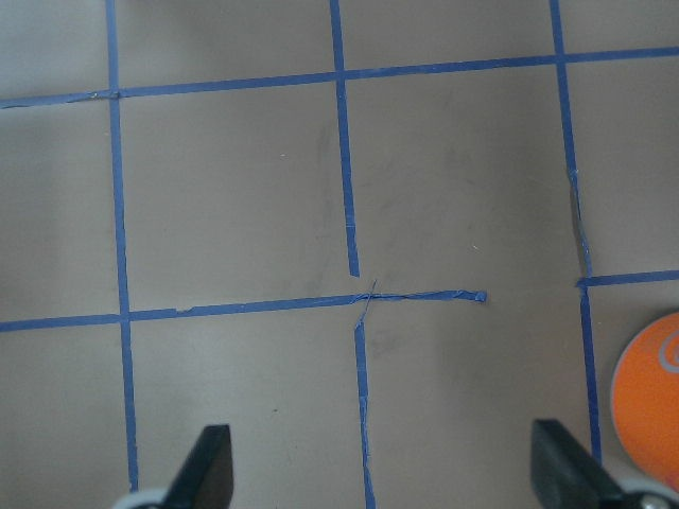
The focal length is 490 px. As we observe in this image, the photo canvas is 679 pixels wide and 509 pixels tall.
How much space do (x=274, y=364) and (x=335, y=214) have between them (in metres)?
0.169

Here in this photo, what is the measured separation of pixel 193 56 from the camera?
52.5 centimetres

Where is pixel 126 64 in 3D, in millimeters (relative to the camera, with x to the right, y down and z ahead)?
(-228, -205, 524)

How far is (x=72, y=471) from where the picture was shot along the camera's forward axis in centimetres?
50.8

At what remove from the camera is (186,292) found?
51.5 cm

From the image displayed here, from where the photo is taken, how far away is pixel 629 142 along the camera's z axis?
0.519 m

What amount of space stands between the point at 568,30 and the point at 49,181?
57.5 centimetres

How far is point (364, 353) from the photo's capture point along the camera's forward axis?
512 millimetres

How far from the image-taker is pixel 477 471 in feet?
1.663

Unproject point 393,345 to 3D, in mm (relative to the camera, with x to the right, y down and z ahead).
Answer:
(54, 92, 512)

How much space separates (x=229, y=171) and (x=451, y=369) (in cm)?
31.1

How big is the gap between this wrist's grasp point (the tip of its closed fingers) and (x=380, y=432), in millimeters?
371

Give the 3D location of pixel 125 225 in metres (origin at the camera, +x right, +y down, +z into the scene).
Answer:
(-0.226, -0.033, 0.518)

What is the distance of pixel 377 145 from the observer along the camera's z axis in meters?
0.521

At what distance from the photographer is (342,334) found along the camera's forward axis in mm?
513

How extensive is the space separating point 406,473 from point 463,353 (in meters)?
0.136

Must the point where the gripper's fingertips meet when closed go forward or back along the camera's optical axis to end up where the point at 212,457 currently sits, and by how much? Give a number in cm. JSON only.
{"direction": "back", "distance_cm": 3.5}

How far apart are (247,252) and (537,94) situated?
1.145 feet

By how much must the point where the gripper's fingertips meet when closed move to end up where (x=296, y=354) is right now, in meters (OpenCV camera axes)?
(-0.058, 0.045, 0.352)

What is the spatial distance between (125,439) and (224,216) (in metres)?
0.253

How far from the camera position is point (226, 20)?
0.526m

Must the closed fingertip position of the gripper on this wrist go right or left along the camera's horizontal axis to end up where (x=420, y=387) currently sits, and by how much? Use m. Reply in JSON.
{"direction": "right", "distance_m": 0.071}
